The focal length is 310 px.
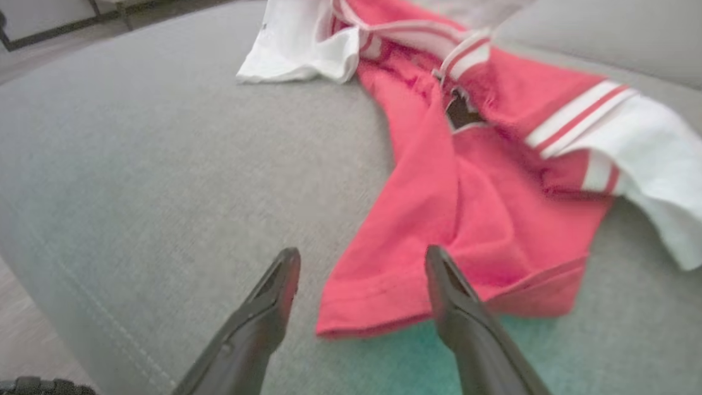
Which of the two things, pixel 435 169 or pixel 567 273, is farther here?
pixel 435 169

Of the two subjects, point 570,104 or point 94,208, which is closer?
point 570,104

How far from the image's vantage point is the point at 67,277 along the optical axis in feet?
0.569

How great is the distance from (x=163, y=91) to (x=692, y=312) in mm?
383

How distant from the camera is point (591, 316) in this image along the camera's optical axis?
0.123 meters

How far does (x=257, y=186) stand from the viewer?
0.634 feet

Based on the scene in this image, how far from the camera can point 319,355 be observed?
12.7 cm

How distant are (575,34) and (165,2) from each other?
7.150 feet

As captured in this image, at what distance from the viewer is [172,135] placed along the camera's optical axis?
23.8 cm

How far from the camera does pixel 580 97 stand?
16.0cm

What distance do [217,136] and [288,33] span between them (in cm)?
13.2

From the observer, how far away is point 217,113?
252 millimetres

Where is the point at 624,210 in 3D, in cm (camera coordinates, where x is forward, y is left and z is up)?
(15.7, -14.4, -0.7)

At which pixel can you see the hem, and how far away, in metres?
(389, 294), 0.117 metres

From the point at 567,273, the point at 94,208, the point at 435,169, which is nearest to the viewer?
the point at 567,273

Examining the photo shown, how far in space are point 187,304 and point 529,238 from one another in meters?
0.167

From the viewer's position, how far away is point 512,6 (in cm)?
194.9

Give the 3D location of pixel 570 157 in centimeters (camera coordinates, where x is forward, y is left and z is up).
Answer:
(14.9, -10.6, 2.0)
